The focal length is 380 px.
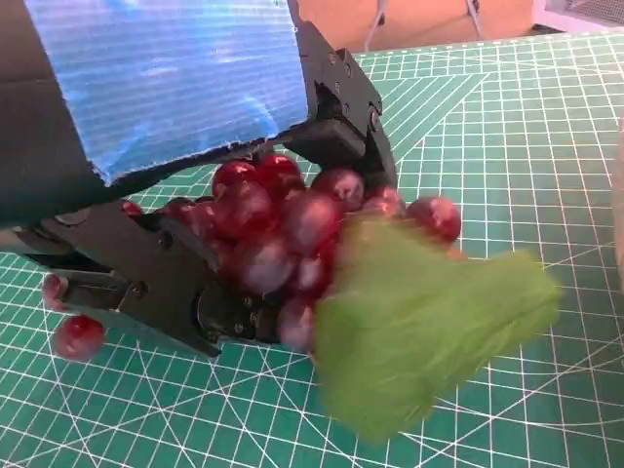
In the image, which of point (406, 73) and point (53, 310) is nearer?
point (53, 310)

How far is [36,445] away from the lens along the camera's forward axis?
0.14 meters

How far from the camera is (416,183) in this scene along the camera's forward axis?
0.606ft

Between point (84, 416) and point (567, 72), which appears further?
point (567, 72)

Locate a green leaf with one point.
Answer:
(419,331)

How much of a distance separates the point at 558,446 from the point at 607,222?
0.302 ft

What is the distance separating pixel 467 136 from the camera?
7.88 inches

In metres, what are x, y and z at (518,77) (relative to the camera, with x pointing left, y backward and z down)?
(-0.124, -0.226, -0.095)

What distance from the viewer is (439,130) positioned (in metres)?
0.21

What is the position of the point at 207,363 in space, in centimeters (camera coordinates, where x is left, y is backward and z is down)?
(3.9, -14.4, 4.8)

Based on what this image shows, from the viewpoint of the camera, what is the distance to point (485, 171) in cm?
18.2

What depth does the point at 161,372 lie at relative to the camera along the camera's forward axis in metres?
0.15

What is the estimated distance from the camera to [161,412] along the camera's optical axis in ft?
0.45

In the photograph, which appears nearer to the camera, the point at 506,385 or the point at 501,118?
the point at 506,385

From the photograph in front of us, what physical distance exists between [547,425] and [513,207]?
8.9cm

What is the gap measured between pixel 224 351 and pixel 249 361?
1.1 centimetres

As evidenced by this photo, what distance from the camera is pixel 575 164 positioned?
0.17 meters
